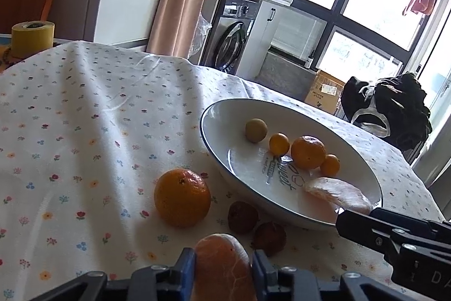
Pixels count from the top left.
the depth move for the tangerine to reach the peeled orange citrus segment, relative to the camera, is closer
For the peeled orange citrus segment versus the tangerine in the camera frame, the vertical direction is down.
